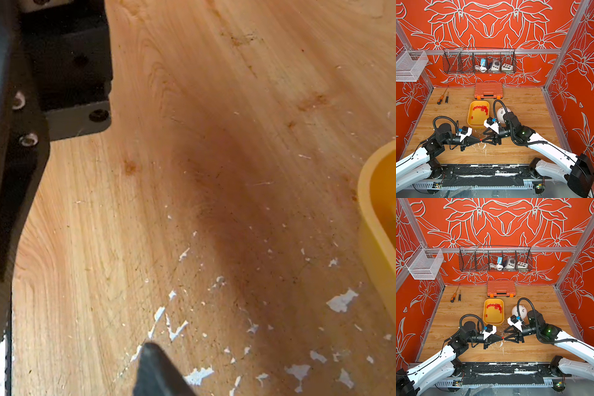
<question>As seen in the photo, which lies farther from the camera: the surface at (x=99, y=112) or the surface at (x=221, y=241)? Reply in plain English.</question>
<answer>Of the surface at (x=99, y=112) and the surface at (x=221, y=241), the camera is farther from the surface at (x=221, y=241).</answer>
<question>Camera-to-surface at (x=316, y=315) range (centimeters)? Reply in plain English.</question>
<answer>The distance from the camera to the surface at (x=316, y=315) is 34.0 cm.</answer>
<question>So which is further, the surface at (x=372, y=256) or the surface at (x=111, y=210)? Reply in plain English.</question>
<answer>Checking the surface at (x=372, y=256) against the surface at (x=111, y=210), the farther from the camera turns out to be the surface at (x=111, y=210).</answer>
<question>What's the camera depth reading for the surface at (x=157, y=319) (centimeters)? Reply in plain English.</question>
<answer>In camera coordinates, the surface at (x=157, y=319) has a depth of 33.4 cm.</answer>
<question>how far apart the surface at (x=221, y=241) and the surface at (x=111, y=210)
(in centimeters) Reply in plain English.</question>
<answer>The Euclidean distance from the surface at (x=221, y=241) to the surface at (x=111, y=210) measures 9.1 cm.</answer>
